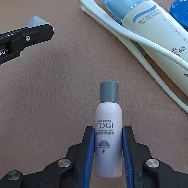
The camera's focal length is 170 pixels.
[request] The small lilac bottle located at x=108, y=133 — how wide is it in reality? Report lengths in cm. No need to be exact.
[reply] Maybe 2 cm.
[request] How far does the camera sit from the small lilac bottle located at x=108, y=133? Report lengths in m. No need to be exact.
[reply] Approximately 0.11 m.
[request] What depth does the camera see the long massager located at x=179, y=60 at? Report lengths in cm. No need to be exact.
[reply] The camera is 12 cm from the long massager located at x=179, y=60.
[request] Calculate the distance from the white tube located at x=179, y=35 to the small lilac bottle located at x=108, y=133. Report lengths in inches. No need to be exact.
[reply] Around 4 in.
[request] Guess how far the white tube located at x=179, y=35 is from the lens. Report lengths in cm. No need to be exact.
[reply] I'd estimate 14 cm.
